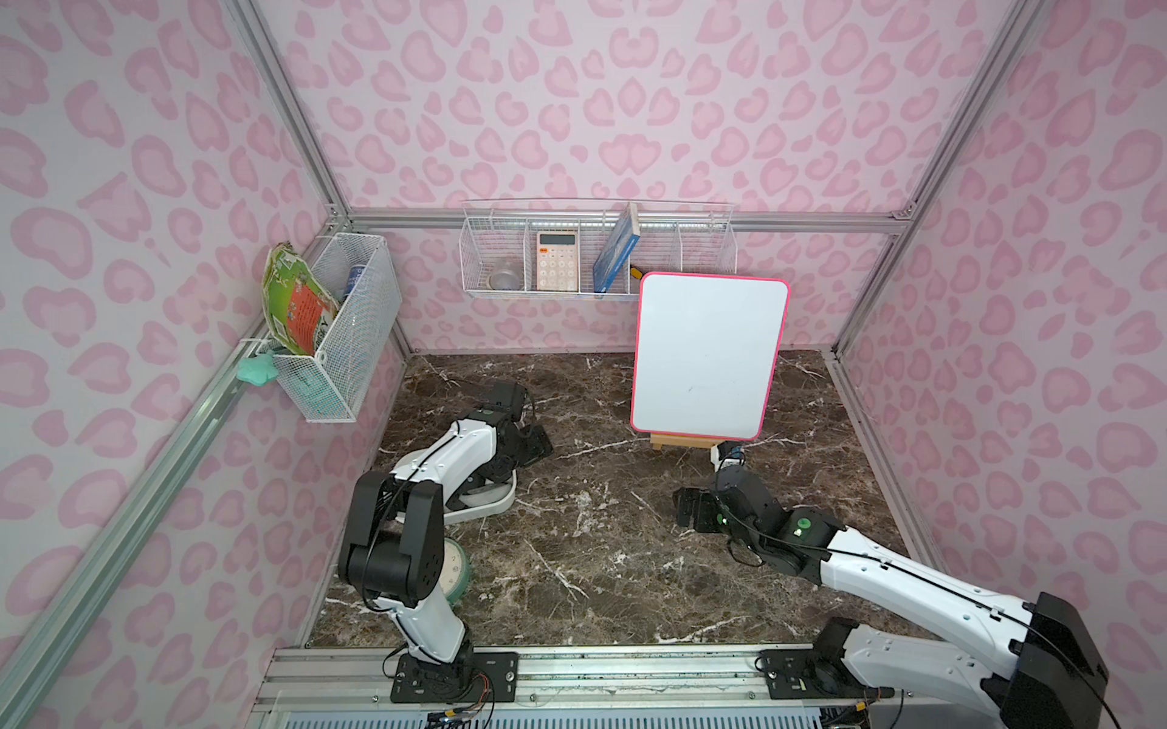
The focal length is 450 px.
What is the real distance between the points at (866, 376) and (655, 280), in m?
0.684
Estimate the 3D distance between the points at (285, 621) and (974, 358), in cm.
134.2
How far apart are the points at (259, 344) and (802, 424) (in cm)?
108.2
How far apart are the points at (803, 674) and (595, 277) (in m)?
0.836
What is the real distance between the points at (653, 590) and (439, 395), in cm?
68.9
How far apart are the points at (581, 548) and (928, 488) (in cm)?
74.1
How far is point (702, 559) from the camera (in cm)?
87.8
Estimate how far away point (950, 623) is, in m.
0.451
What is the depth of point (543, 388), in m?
1.156
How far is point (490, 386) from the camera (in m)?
1.168
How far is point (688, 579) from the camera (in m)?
0.854
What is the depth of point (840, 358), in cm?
126.2
